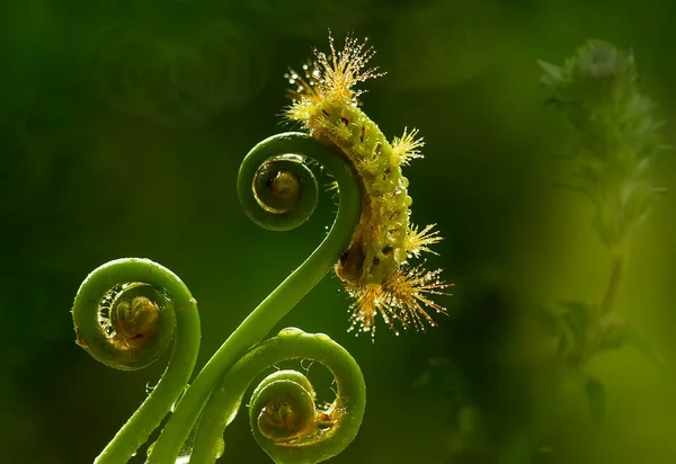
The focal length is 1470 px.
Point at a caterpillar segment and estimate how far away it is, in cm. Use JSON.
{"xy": [381, 193], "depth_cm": 12.9}
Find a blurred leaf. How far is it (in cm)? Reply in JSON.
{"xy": [633, 340], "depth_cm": 15.8}
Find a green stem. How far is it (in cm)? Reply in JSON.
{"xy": [613, 283], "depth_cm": 15.9}
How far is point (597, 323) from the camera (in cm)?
16.0
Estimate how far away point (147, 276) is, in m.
0.129
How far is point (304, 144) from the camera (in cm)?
12.9
